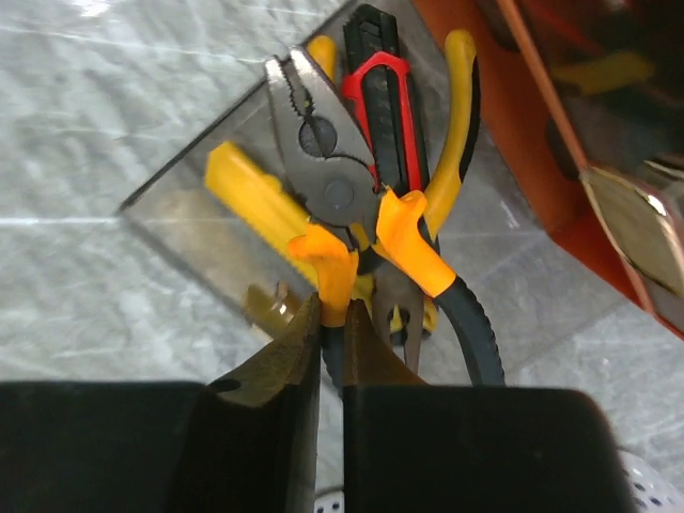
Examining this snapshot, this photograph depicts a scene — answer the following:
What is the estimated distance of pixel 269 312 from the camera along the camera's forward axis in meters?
0.18

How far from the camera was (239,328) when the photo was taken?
0.23m

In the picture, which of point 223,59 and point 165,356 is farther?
point 165,356

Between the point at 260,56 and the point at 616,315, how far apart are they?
0.865 feet

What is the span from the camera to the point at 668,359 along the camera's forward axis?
11.88 inches

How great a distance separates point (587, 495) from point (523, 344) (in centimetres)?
26.5

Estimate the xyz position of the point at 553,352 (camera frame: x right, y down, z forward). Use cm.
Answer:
(13.5, 6.5, 27.9)

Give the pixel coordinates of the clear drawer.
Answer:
(176,214)

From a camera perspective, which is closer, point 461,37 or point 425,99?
point 461,37

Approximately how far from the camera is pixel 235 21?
16.5 centimetres

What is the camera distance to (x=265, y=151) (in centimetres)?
19.0

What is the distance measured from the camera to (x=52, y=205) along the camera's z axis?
0.610 feet

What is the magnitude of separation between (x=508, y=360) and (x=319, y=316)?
0.20m

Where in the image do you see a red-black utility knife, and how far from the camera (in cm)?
(385, 96), 15.7 cm

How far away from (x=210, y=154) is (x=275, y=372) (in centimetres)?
12.2

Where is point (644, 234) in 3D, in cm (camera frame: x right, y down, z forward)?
(7.2, -0.5, 10.1)

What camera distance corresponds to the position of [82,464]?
0.098ft

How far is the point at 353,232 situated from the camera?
14.5cm

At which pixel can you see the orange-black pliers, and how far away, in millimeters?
(340,198), 132 millimeters

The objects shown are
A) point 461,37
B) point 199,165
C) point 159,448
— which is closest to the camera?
point 159,448
